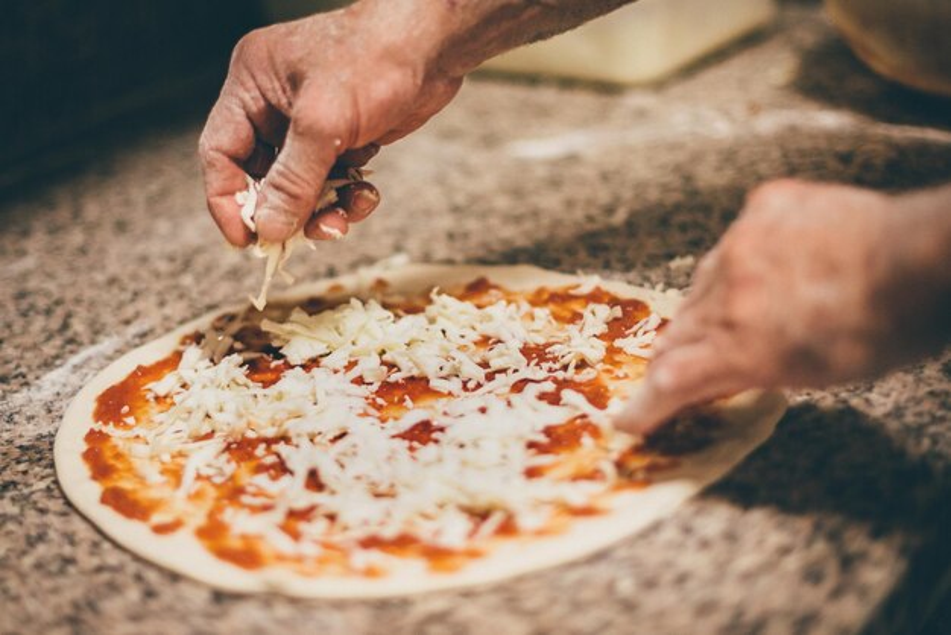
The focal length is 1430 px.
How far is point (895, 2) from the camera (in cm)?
94.0
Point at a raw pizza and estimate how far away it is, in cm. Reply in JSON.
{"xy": [389, 436], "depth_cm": 65.7}
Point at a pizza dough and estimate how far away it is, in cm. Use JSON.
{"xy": [407, 581], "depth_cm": 58.1}
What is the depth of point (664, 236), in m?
0.860
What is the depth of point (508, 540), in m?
0.597
